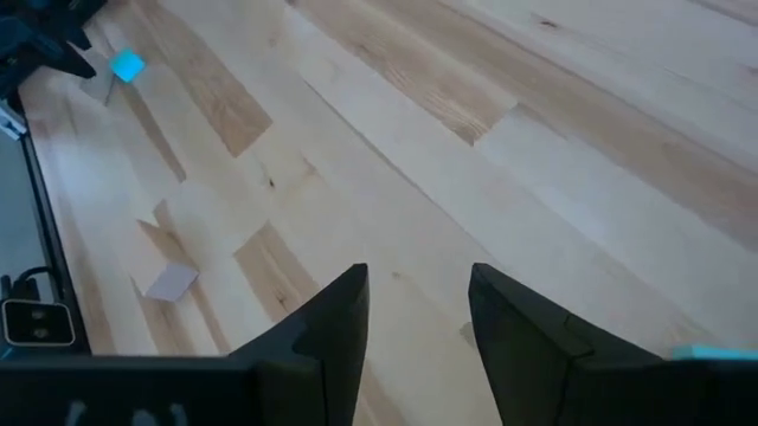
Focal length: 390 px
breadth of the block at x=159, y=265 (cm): 4
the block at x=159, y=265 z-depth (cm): 27
